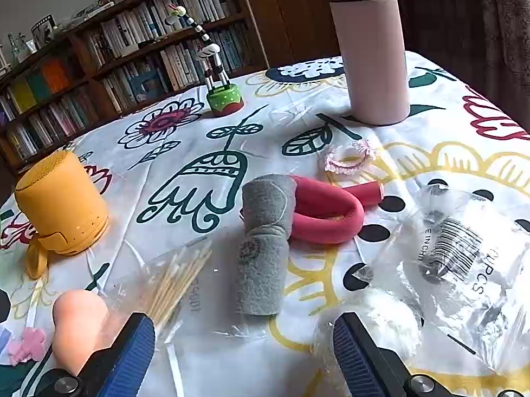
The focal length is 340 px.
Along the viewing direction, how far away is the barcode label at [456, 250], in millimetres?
Around 165 millimetres
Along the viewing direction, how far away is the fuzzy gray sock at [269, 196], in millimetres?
Around 194 millimetres
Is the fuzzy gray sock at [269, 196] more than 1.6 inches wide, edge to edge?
No
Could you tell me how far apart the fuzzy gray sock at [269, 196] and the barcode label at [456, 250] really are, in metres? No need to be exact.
Around 0.12 metres
